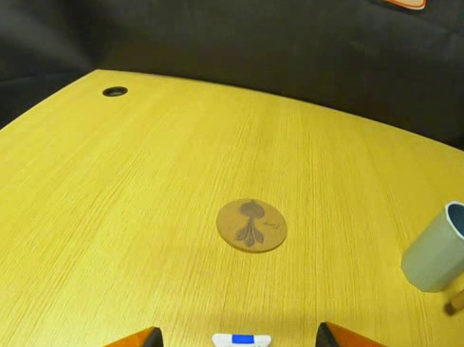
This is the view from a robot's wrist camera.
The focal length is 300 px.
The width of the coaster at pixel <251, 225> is 8.8 cm.
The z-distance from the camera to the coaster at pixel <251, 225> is 37.7 cm.
